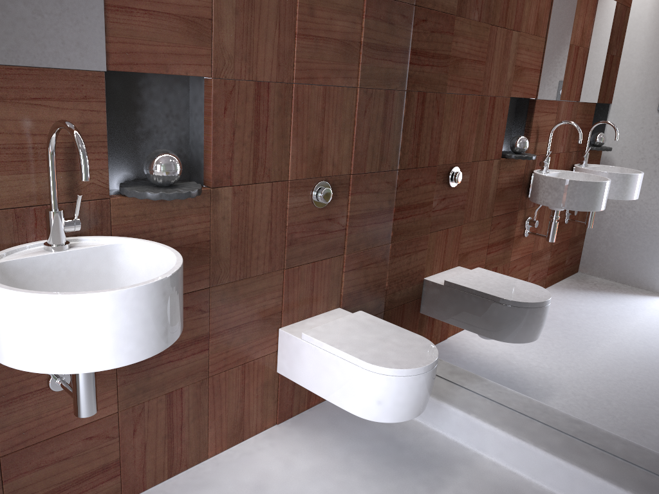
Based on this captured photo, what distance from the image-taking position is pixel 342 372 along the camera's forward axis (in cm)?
189

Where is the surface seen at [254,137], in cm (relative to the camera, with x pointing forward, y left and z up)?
(179, 23, 34)

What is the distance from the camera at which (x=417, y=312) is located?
2.42 meters

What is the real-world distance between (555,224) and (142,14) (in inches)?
56.8

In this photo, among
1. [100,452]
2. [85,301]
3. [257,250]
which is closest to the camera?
[85,301]

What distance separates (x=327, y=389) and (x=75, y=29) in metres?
1.31

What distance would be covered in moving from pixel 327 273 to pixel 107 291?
3.86ft

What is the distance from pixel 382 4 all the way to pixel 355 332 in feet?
3.88

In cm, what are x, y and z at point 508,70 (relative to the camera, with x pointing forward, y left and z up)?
(198, -62, 61)

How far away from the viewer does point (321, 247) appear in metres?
2.14

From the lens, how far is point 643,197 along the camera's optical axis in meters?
1.75

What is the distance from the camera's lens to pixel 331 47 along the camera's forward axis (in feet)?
6.33

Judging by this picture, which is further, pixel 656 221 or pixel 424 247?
pixel 424 247

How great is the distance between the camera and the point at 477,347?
2.24m

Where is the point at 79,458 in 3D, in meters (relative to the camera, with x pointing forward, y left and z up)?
(1.61, 0.70, -0.60)

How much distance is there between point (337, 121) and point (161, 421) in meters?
1.17

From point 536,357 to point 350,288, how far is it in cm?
75

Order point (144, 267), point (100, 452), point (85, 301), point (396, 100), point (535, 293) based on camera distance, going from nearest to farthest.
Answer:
point (85, 301) < point (144, 267) < point (100, 452) < point (535, 293) < point (396, 100)

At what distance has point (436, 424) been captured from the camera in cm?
224

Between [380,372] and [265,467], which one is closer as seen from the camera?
[380,372]

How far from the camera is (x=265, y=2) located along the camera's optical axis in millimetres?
1696

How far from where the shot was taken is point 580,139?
185 cm

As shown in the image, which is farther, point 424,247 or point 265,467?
point 424,247
